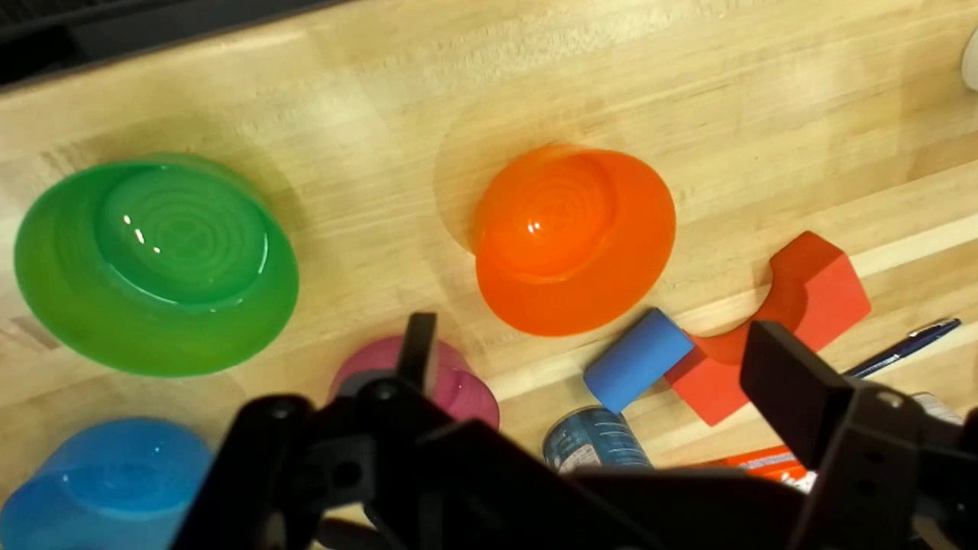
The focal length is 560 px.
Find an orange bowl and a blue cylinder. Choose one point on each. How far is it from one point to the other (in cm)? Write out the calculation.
Orange bowl: at (578, 241), depth ~ 36.3 cm
Blue cylinder: at (637, 360), depth ~ 39.3 cm
Gap in the image plane ~ 9.4 cm
Depth gap = 39.3 - 36.3 = 3.0 cm
Total distance = sqrt(gap in the image plane**2 + depth gap**2) = sqrt(9.4**2 + 3.0**2) = 9.9 cm
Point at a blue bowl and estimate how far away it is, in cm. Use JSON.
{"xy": [114, 482], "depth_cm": 37.5}
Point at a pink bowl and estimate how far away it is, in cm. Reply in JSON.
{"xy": [462, 389], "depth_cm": 37.6}
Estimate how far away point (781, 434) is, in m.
0.14
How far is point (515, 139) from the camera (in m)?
0.32
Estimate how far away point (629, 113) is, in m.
0.33
